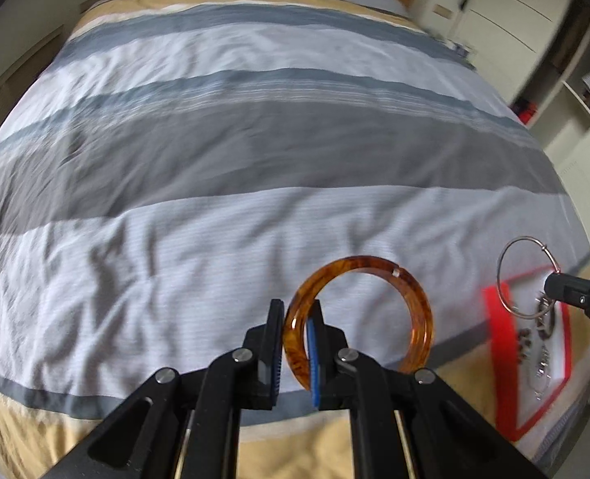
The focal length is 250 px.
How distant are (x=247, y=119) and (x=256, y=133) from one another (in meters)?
0.03

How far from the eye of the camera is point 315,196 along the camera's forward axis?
0.808 ft

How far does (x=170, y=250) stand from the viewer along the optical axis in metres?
0.20

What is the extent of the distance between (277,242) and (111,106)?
35.4 centimetres

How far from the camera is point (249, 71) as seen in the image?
0.34m

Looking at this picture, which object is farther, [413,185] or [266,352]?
[413,185]

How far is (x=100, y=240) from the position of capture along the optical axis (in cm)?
18.8

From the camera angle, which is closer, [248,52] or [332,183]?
[332,183]

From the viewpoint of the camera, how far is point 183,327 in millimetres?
176

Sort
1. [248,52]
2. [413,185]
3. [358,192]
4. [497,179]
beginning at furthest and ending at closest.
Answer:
[248,52] → [497,179] → [413,185] → [358,192]

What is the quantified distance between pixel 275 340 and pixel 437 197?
0.28 metres

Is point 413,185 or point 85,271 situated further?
point 413,185

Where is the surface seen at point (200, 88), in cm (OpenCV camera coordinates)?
(-14.2, -22.6, 30.9)

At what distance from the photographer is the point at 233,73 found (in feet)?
1.11

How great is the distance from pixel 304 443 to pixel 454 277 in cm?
22.1

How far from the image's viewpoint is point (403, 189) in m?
0.27

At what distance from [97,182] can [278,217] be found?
8.48 inches

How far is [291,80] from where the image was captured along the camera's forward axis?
1.125 ft

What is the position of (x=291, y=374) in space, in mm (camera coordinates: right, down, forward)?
(-3, 103, 173)

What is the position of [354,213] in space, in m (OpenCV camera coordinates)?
(0.059, -0.026, 0.245)

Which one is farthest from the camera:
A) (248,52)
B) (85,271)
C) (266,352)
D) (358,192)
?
(248,52)

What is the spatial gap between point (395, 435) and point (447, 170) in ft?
1.17

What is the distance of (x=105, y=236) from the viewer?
0.19 metres
